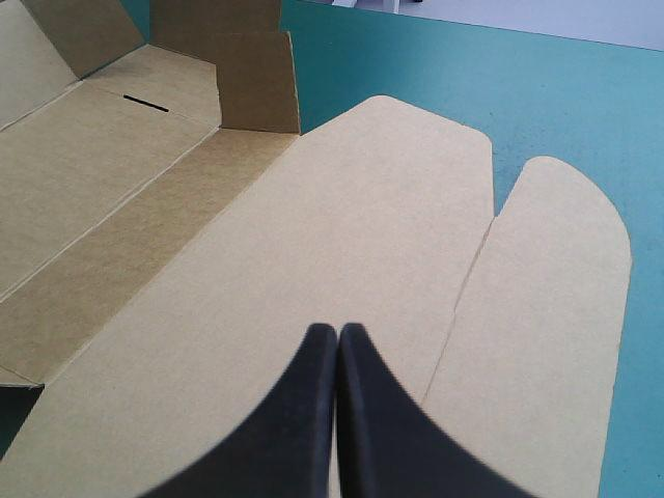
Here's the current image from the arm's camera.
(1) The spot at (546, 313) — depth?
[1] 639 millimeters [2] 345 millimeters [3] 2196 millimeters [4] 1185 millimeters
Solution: 2
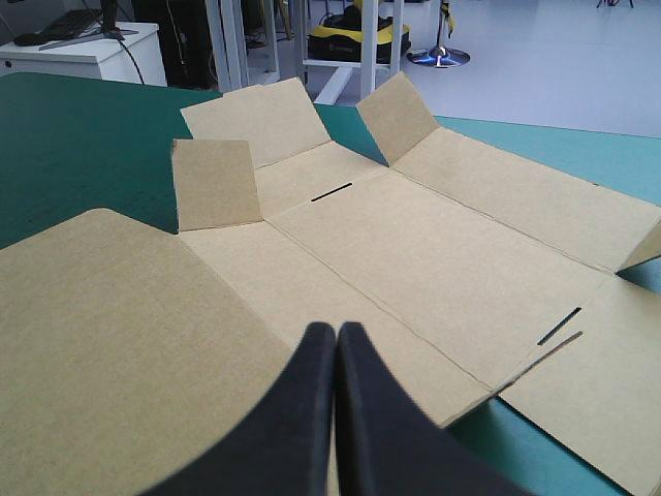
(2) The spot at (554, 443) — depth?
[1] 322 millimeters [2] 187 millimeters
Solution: 1
